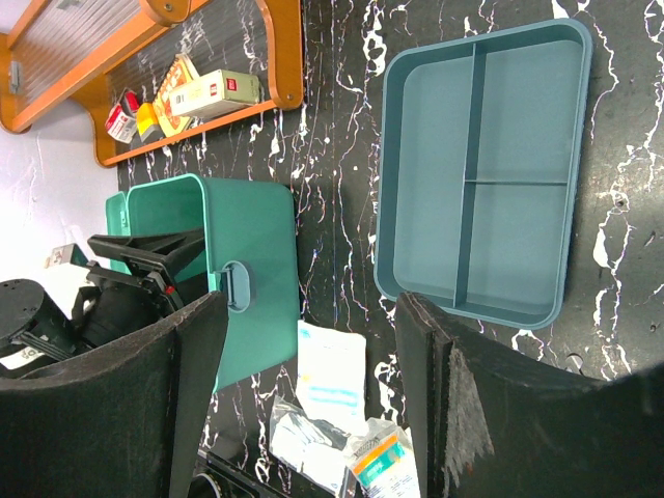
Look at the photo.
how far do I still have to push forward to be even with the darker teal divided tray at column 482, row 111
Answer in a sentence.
Depth-wise, along the approach, the darker teal divided tray at column 482, row 111 lies in front of the fingers by 0.214 metres.

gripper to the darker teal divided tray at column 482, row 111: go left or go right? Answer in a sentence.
Relative to the end effector, the darker teal divided tray at column 482, row 111 falls on the right.

